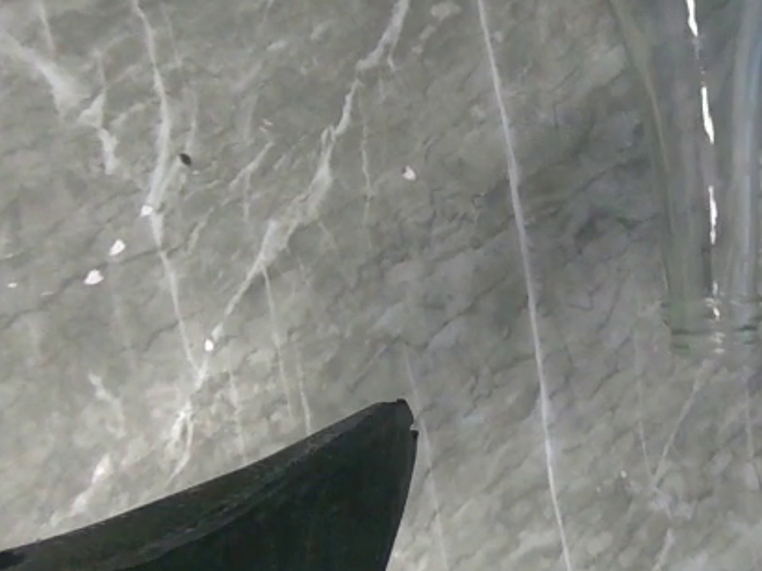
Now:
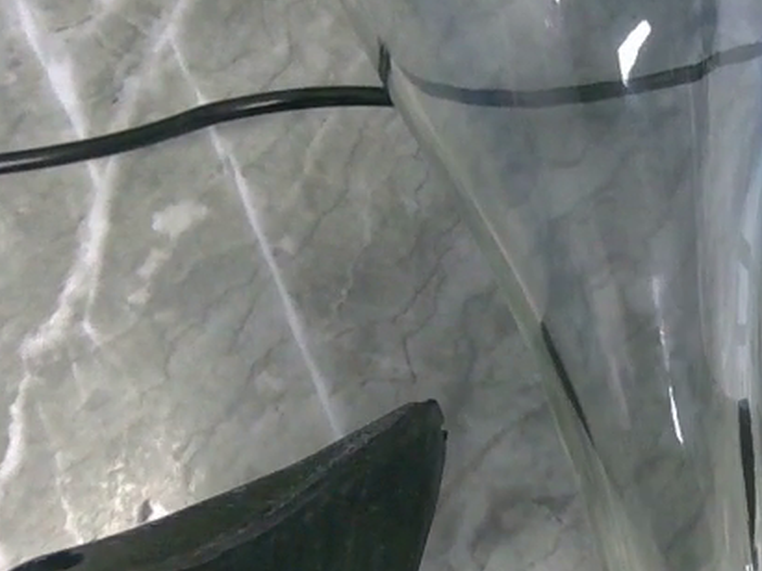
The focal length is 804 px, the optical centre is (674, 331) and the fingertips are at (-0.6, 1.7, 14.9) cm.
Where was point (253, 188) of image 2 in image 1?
[485, 1]
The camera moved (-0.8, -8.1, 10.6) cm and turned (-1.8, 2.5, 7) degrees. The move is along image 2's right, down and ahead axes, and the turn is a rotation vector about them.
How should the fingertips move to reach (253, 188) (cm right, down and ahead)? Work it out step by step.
In image 1: (485, 1)
Lens distortion: small
Corrected for the turn = (485, 1) rotated by (1.8, -2.5, -7) degrees = (403, -5)
Shift in y = -5 - 188 = -193 px
Pixels from centre = -5 - 331 = -336 px
Depth = (focal length * move down - pixels from centre * move ahead) / shift = (804 * (-8.1) - (-336) * 10.6) / (-193) = (-6512.4 - (-3561.6)) / (-193) = -2950.8 / (-193) = 15.3 cm
Right of the camera = (x - centre x) * depth / focal length = (253 - 674) * 15.3 / 804 = -8.0 cm
Down from the camera = (y - centre y) * depth / focal length = (188 - 331) * 15.3 / 804 = -2.7 cm
Offset = (right, down, depth) - fingertips = (-8.0, -2.7, 15.3) - (-0.6, 1.7, 14.9) = (-7.4, -4.4, 0.4) cm
Between the fingers? no
